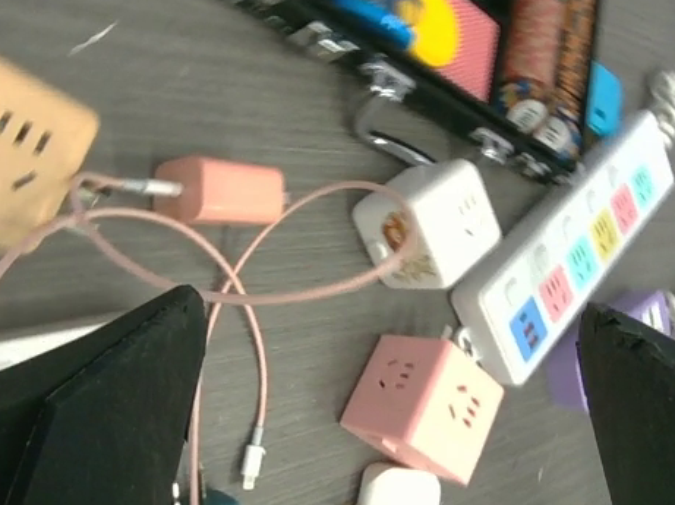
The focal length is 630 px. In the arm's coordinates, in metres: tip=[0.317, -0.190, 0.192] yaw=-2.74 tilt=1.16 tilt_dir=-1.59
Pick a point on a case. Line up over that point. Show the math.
Case: at (317, 31)
Going straight down, the gripper lands at: (115, 312)
Error right in the image: about 0.078 m
Error up in the image: about 0.143 m
Image right, in the arm's axes = (cos(yaw), sin(yaw)) = (cos(-2.74), sin(-2.74)) = (-0.920, -0.391)
Image up, in the arm's axes = (-sin(yaw), cos(yaw)) = (0.391, -0.920)
Move = error right * image right + error up * image up = 0.078 * (-0.920, -0.391) + 0.143 * (0.391, -0.920) = (-0.016, -0.162) m
Goal = tip + move = (0.317, -0.190) + (-0.016, -0.162) = (0.301, -0.352) m
Length of the move = sqrt((-0.016)^2 + (-0.162)^2) = 0.163 m
Already lined up (within 0.02 m)? 0.163 >= 0.02, so no
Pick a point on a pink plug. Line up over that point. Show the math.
Pink plug: at (230, 191)
Going straight down, the gripper lands at: (115, 312)
Error right in the image: about 0.029 m
Error up in the image: about 0.052 m
Image right, in the arm's axes = (cos(yaw), sin(yaw)) = (cos(-2.74), sin(-2.74)) = (-0.920, -0.391)
Image up, in the arm's axes = (-sin(yaw), cos(yaw)) = (0.391, -0.920)
Move = error right * image right + error up * image up = 0.029 * (-0.920, -0.391) + 0.052 * (0.391, -0.920) = (-0.006, -0.059) m
Goal = tip + move = (0.317, -0.190) + (-0.006, -0.059) = (0.311, -0.249) m
Length of the move = sqrt((-0.006)^2 + (-0.059)^2) = 0.059 m
Already lined up (within 0.02 m)? 0.059 >= 0.02, so no
